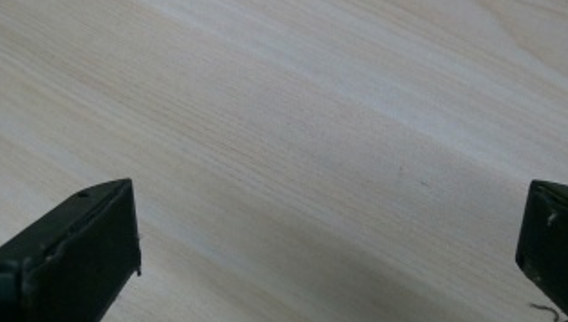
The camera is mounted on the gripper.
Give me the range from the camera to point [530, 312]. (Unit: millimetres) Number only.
131

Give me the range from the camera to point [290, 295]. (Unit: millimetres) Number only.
140

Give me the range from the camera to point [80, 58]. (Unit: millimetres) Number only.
175

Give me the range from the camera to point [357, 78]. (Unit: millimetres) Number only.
161

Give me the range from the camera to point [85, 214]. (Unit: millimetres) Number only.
72

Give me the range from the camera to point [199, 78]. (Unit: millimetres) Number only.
167

